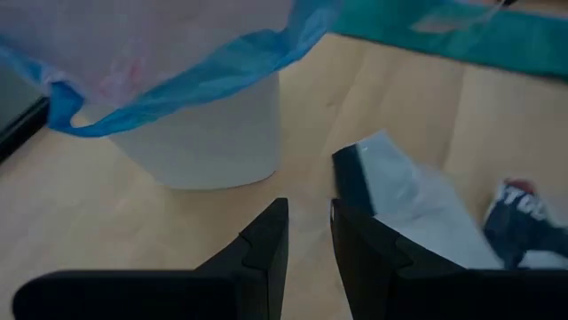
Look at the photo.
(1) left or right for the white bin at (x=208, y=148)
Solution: left
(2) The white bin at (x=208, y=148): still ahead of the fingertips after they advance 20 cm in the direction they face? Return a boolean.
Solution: false
